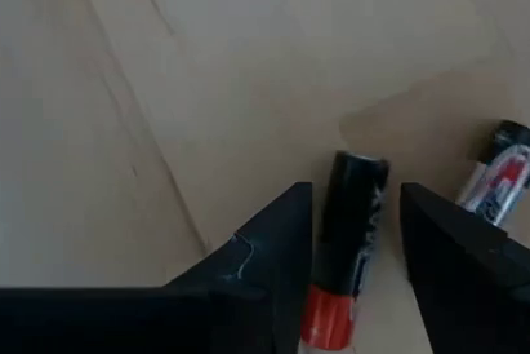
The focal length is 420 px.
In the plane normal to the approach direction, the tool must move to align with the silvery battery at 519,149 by 4.0 centimeters to the right and 1.4 centimeters up.
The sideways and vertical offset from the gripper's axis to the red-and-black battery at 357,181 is 0.0 centimeters to the right and 0.7 centimeters up.
